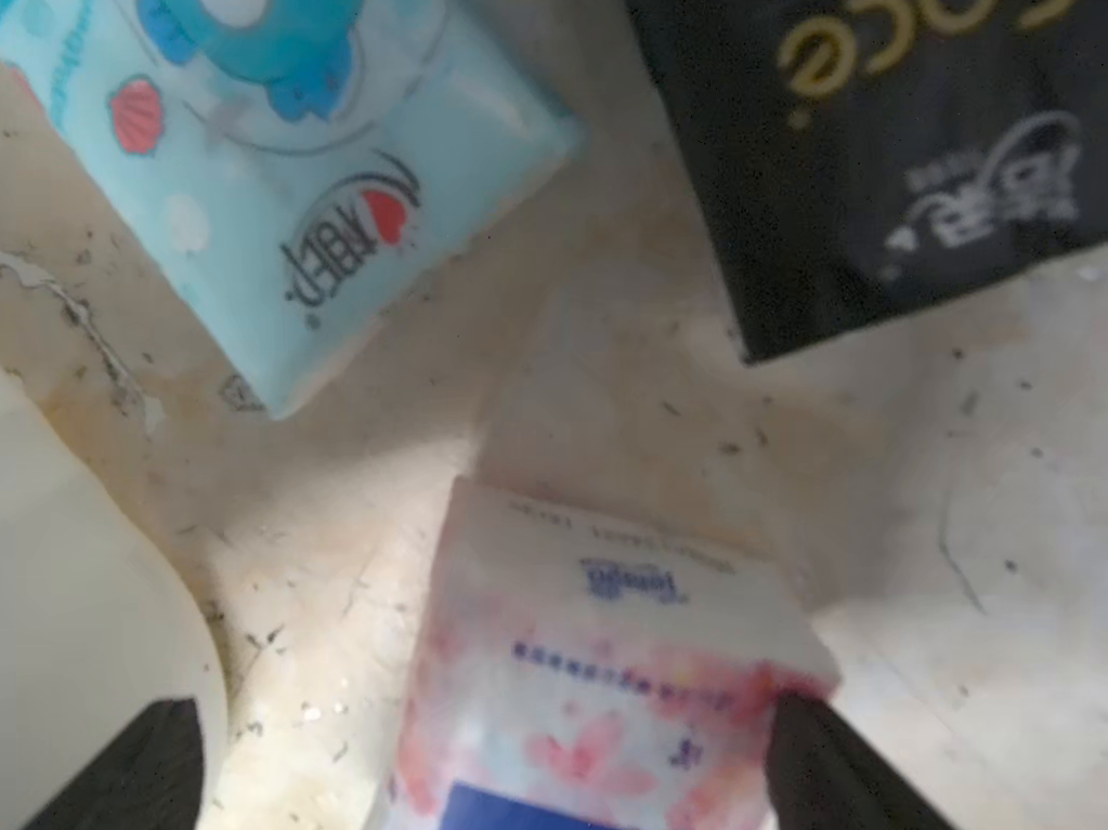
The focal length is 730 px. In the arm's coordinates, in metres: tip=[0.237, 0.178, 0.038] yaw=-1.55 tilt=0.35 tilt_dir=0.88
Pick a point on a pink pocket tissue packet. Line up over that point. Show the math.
Pink pocket tissue packet: at (565, 772)
Spot straight below the gripper: (459, 745)
Error right in the image ≈ 0.014 m
Error up in the image ≈ 0.007 m, after correcting for the viewing angle (in raw pixels, the point is below the landing spot)
Image right, in the arm's axes = (cos(yaw), sin(yaw)) = (cos(-1.55), sin(-1.55)) = (0.021, -1.000)
Image up, in the arm's axes = (-sin(yaw), cos(yaw)) = (1.000, 0.021)
Move = error right × image right + error up × image up = 0.014 × (0.021, -1.000) + 0.007 × (1.000, 0.021) = (0.007, -0.014) m
New position = tip + move = (0.237, 0.178) + (0.007, -0.014) = (0.244, 0.164) m
Distance to move = √(0.007² + (-0.014)²) = 0.016 m
Lined up before the move (within 0.02 m)? 0.016 < 0.02, so yes
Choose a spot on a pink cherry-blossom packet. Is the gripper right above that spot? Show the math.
Pink cherry-blossom packet: at (587, 707)
Spot straight below the gripper: (459, 745)
Error right in the image ≈ 0.016 m
Error up in the image ≈ 0.014 m
Image right, in the arm's axes = (cos(yaw), sin(yaw)) = (cos(-1.55), sin(-1.55)) = (0.021, -1.000)
Image up, in the arm's axes = (-sin(yaw), cos(yaw)) = (1.000, 0.021)
Move = error right × image right + error up × image up = 0.016 × (0.021, -1.000) + 0.014 × (1.000, 0.021) = (0.014, -0.016) m
New position = tip + move = (0.237, 0.178) + (0.014, -0.016) = (0.251, 0.162) m
Distance to move = √(0.014² + (-0.016)²) = 0.021 m
Lined up (within 0.02 m)? 0.021 ≥ 0.02, so no
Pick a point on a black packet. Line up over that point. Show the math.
Black packet: at (891, 33)
Spot straight below the gripper: (459, 745)
Error right in the image ≈ 0.041 m
Error up in the image ≈ 0.081 m
Image right, in the arm's axes = (cos(yaw), sin(yaw)) = (cos(-1.55), sin(-1.55)) = (0.021, -1.000)
Image up, in the arm's axes = (-sin(yaw), cos(yaw)) = (1.000, 0.021)
Move = error right × image right + error up × image up = 0.041 × (0.021, -1.000) + 0.081 × (1.000, 0.021) = (0.082, -0.039) m
New position = tip + move = (0.237, 0.178) + (0.082, -0.039) = (0.319, 0.139) m
Distance to move = √(0.082² + (-0.039)²) = 0.091 m
Lined up before the move (within 0.02 m)? 0.091 ≥ 0.02, so no
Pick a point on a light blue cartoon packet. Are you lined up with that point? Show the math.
Light blue cartoon packet: at (249, 65)
Spot straight below the gripper: (459, 745)
Error right in the image ≈ -0.025 m
Error up in the image ≈ 0.079 m
Image right, in the arm's axes = (cos(yaw), sin(yaw)) = (cos(-1.55), sin(-1.55)) = (0.021, -1.000)
Image up, in the arm's axes = (-sin(yaw), cos(yaw)) = (1.000, 0.021)
Move = error right × image right + error up × image up = -0.025 × (0.021, -1.000) + 0.079 × (1.000, 0.021) = (0.078, 0.027) m
New position = tip + move = (0.237, 0.178) + (0.078, 0.027) = (0.315, 0.205) m
Distance to move = √(0.078² + 0.027²) = 0.083 m
Lined up (within 0.02 m)? 0.083 ≥ 0.02, so no
